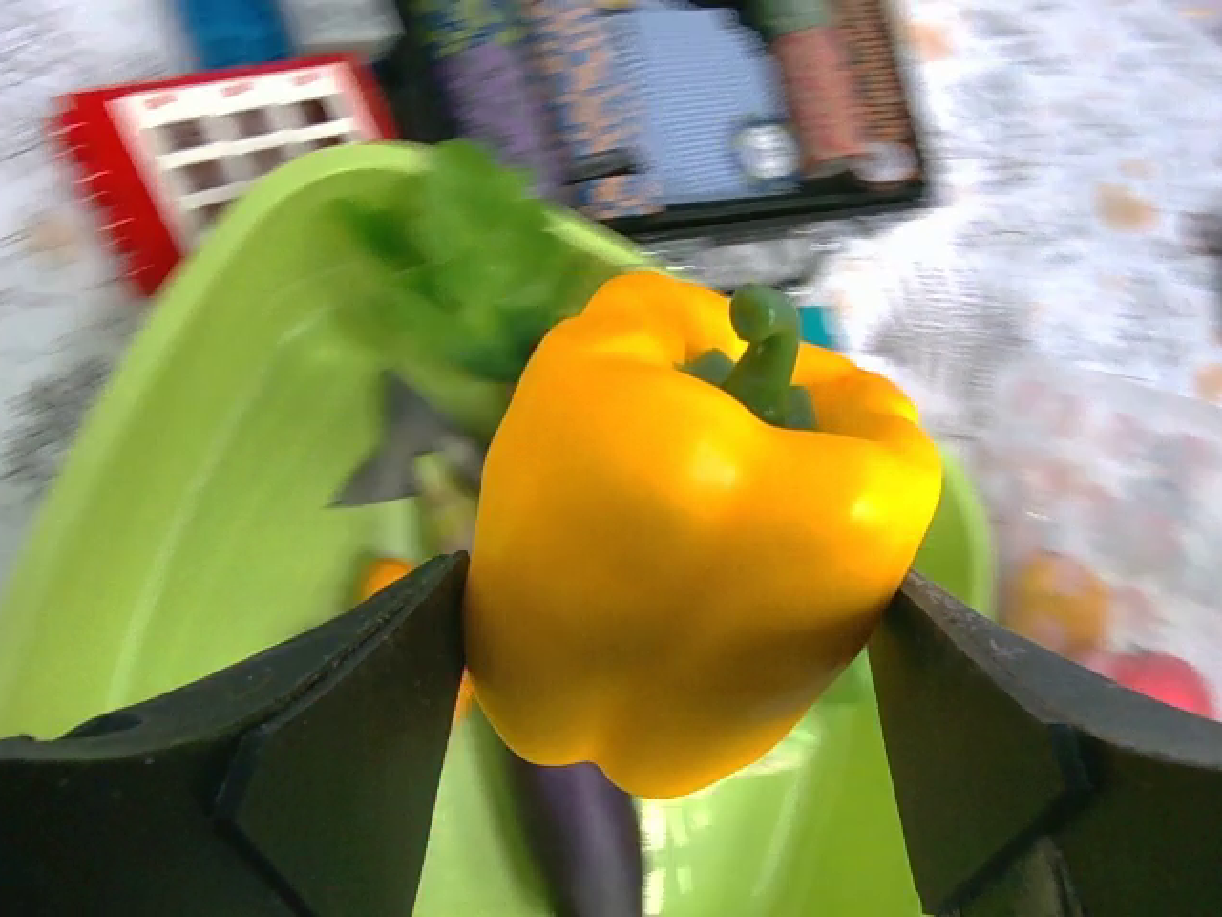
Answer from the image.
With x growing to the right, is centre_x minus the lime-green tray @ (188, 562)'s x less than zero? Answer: no
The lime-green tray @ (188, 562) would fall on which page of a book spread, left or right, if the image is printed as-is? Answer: left
